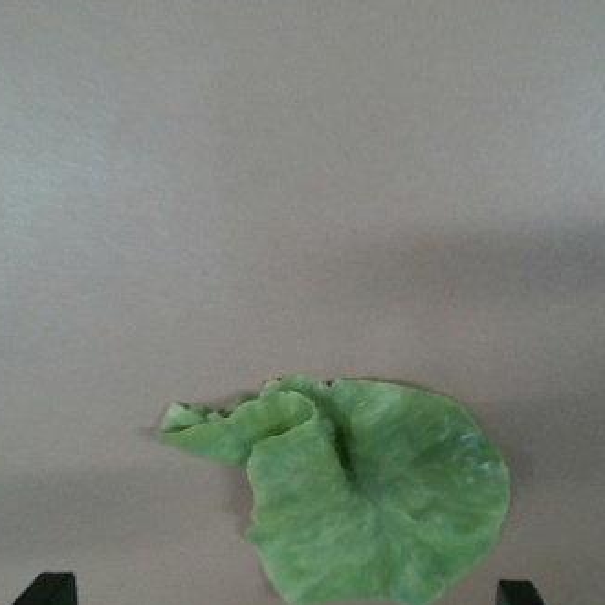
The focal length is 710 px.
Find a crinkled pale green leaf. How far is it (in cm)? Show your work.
Pixel: (382, 484)
Opposite edges: (330, 599), (337, 379)
Apparent size = √((337 - 330)² + (599 - 379)²) = 220 px
Physical size ≈ 10.1 cm
Distance = focal length · physical size / apparent size = 710 · 10.1 / 220 = 32.6 cm
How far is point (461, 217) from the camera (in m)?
0.298
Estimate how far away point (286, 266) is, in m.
0.298
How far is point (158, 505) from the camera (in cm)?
31.3
